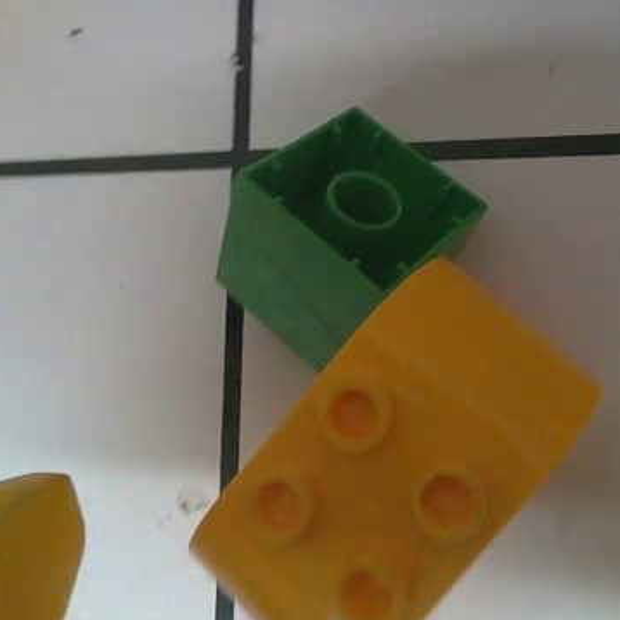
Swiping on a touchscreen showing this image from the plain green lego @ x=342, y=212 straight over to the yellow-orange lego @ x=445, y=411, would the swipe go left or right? right
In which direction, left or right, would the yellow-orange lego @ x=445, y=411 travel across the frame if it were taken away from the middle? right
